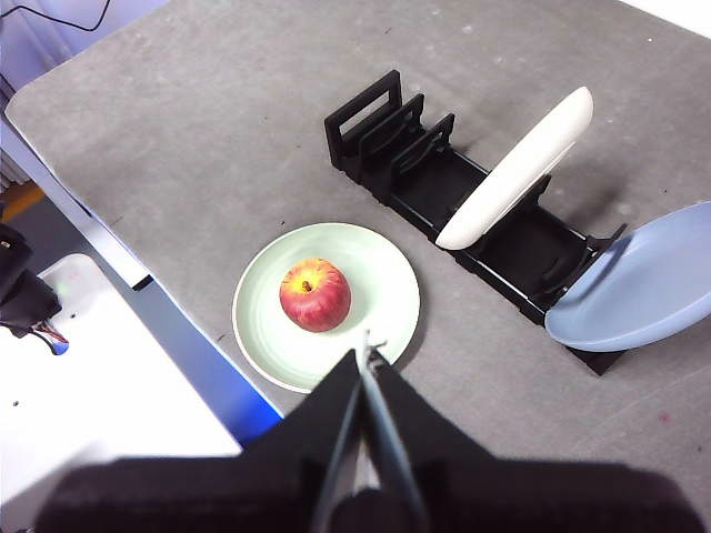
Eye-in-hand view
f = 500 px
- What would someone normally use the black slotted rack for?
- Holding dishes upright
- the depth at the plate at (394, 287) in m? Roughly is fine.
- From the viewpoint of this photo, the plate at (394, 287) is 0.55 m away.
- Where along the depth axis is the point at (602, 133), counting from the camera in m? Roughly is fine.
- The estimated depth of the point at (602, 133) from the camera is 0.65 m.
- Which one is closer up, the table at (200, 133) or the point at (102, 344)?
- Of the table at (200, 133) and the point at (102, 344), the lower depth value goes to the point at (102, 344).
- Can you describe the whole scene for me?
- A gray tabletop is seen from above, with a red and yellow apple resting on a pale green plate near its edge. Next to it is a black dish rack holding a white dish and a light blue one. Dark gripper jaws poke in from the bottom, and a white surface with a black device and wires sits off to the left.
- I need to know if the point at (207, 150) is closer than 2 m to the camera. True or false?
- true
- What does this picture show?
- A robot gripper reaches toward a gray tabletop holding an apple on a pale green plate, beside a black rack with a white dish and a blue dish standing in it.
